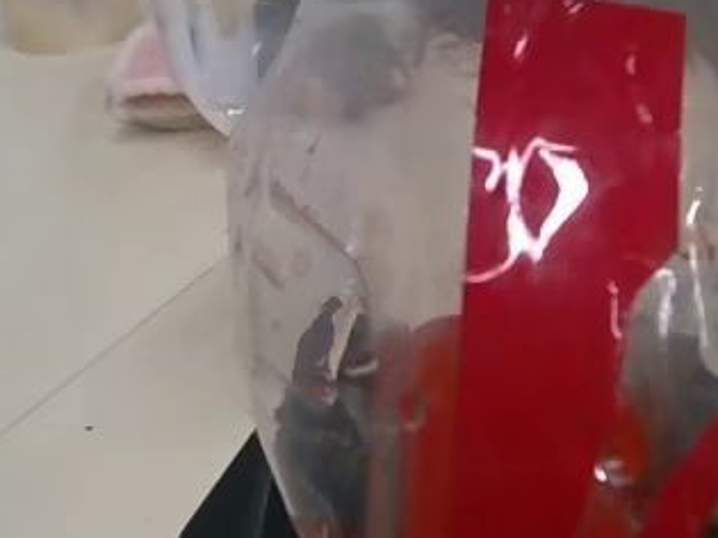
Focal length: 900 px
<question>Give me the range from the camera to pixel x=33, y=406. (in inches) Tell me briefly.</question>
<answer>The camera sees pixel x=33, y=406 at a depth of 12.3 inches.</answer>
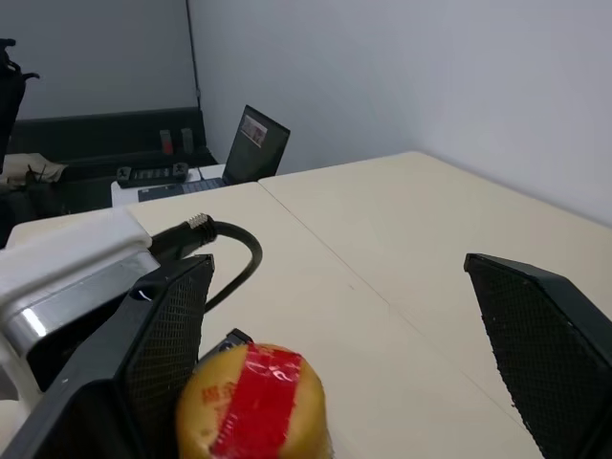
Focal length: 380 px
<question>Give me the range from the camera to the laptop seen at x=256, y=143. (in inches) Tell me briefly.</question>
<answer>The camera sees the laptop seen at x=256, y=143 at a depth of 37.8 inches.</answer>
